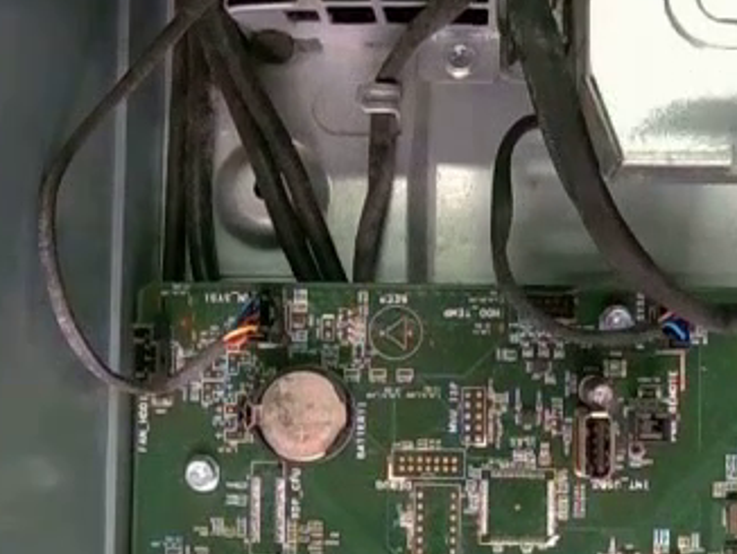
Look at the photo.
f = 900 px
Estimate the distance from the camera to the green motherboard seen at (652, 532).
a) 37 cm b) 19 cm c) 10 cm d) 69 cm
b
What's the distance to pixel (315, 369) from the camera position?
a) 20 cm b) 9 cm
a
is pixel (731, 98) behind pixel (679, 247) depth-wise
a) Yes b) No
b
If you measured straight from the green motherboard seen at (652, 532) to pixel (139, 308) with a ruler, what would you get?
a) 13 cm b) 21 cm
a
How far away does pixel (139, 308) sit from the point where this was shot?
a) 21 cm b) 46 cm c) 31 cm
a
Let me know whether pixel (432, 371) is farther from the camera than 33 cm.
a) Yes b) No
b
